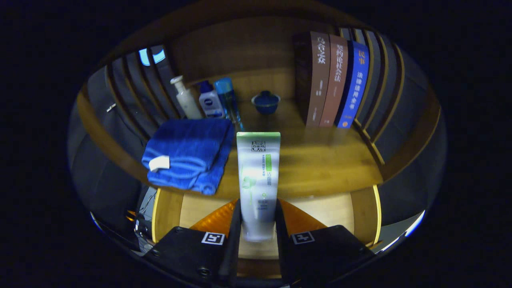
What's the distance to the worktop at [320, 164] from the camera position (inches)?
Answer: Approximately 8.2 in.
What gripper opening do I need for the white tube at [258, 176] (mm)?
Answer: Roughly 33 mm.
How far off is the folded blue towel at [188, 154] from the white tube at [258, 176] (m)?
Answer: About 0.132 m, straight-line.
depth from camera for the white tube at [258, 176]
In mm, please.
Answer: 109 mm or so.
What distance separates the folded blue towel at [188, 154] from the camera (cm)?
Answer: The folded blue towel at [188, 154] sits about 18.2 cm away.
